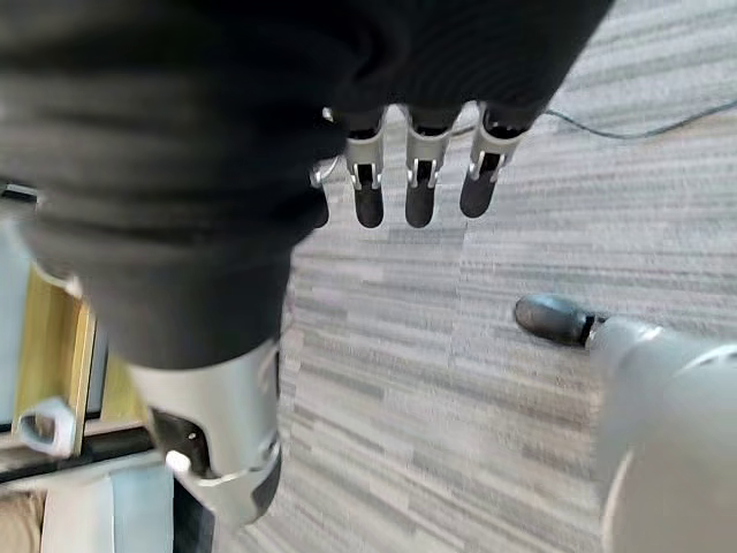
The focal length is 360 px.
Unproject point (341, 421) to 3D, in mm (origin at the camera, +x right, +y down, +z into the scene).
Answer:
(-27, 301, 851)

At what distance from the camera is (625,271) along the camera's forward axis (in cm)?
53.2

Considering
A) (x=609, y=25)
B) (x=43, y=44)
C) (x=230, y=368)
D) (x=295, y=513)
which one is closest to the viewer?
(x=43, y=44)

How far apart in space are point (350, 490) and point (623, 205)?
76.0 centimetres

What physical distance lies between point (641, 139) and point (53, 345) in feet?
4.03

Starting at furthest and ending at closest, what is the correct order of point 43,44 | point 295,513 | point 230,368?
1. point 295,513
2. point 230,368
3. point 43,44

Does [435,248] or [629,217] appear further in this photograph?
[435,248]

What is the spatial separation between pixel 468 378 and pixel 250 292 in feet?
2.17

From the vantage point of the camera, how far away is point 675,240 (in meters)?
0.50

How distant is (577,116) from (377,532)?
872 mm

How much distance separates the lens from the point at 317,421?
90.1 cm

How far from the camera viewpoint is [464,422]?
0.66 m

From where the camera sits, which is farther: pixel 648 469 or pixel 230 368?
pixel 648 469

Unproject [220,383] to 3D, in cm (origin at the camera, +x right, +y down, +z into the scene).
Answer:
(-2.5, 1.7, 6.9)

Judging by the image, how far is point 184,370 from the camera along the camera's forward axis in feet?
0.21

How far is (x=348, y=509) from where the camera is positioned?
0.82 meters

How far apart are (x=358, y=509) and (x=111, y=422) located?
62.3cm

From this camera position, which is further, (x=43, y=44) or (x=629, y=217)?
(x=629, y=217)

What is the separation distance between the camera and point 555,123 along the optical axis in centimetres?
60.7

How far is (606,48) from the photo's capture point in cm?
56.9

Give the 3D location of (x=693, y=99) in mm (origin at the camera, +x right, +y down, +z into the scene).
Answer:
(477, -272, 499)

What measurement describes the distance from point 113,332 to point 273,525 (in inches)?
44.26

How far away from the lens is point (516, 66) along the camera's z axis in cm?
6.1
